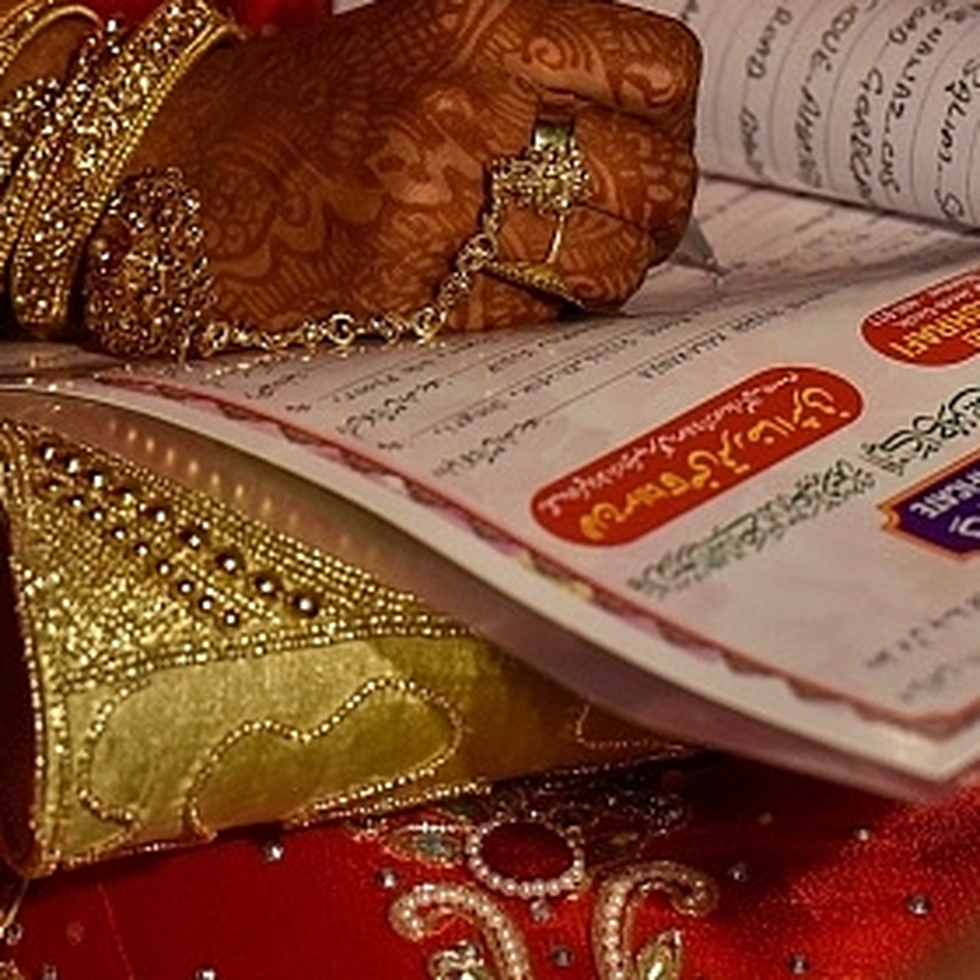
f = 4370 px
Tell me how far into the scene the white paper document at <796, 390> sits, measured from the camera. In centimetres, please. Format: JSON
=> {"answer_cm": 77.2}
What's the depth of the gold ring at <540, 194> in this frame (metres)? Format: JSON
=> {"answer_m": 0.804}
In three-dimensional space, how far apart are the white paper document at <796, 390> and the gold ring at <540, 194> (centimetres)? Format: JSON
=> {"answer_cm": 6.6}
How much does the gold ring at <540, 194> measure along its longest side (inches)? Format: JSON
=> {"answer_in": 1.3}
